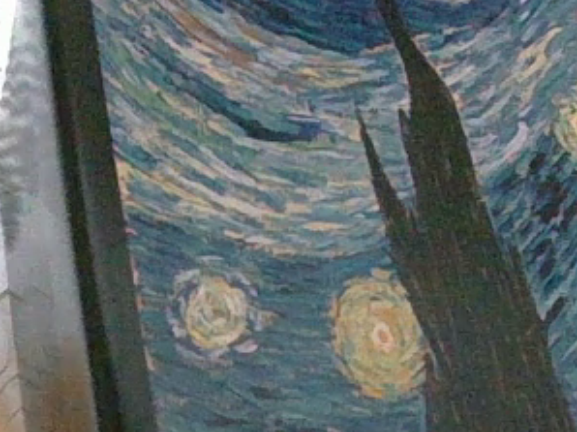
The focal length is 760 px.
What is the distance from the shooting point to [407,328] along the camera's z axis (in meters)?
0.094

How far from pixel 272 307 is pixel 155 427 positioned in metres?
0.019

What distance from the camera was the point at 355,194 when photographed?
0.324 feet

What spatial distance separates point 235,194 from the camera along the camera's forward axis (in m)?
0.092

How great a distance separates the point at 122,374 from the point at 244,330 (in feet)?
0.049

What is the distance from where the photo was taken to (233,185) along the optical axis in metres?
0.093

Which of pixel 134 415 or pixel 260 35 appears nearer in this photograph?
pixel 134 415

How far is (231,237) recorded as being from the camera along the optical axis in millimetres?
90

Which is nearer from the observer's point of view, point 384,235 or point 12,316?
point 384,235

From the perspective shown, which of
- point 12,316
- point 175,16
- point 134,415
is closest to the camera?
point 134,415

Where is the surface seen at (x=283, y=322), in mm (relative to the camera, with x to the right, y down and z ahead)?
(-1, 13, 89)

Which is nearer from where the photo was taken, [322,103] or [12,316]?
[322,103]

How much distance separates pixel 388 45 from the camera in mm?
111

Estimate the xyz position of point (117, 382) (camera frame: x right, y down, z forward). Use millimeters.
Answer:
(-18, 18, 79)

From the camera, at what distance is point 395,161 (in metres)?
0.103

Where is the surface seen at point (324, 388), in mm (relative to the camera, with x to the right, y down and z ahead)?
(4, 20, 87)

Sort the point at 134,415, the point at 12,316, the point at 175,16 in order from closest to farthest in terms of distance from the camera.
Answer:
the point at 134,415 < the point at 175,16 < the point at 12,316

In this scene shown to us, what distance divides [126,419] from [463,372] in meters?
0.043

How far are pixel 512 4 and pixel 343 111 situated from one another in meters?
0.042

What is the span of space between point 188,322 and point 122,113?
2.6 centimetres

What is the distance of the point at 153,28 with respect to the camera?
97 millimetres

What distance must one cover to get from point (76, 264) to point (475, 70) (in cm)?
6.7

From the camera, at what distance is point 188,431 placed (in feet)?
0.262
